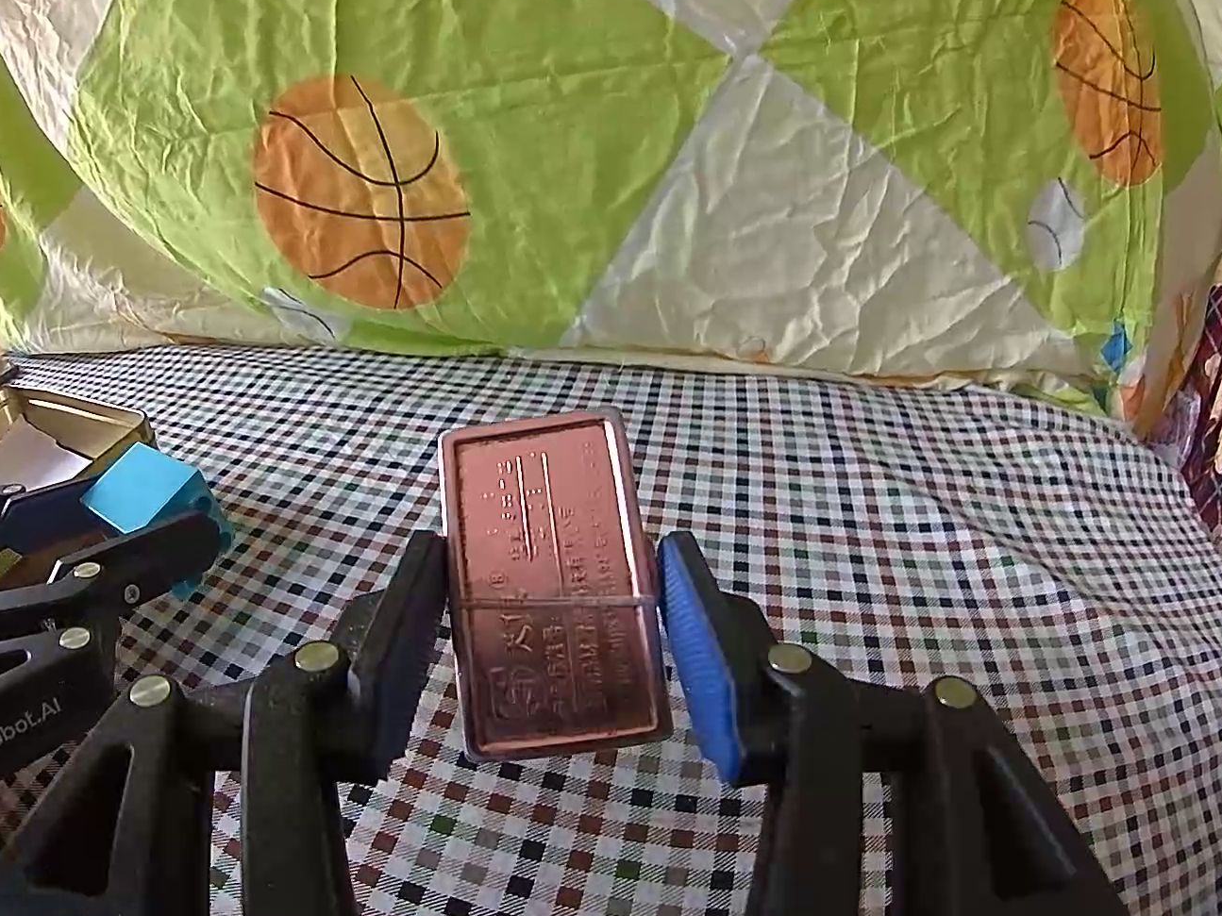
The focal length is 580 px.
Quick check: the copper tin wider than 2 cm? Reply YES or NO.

YES

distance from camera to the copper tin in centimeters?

11.4 cm

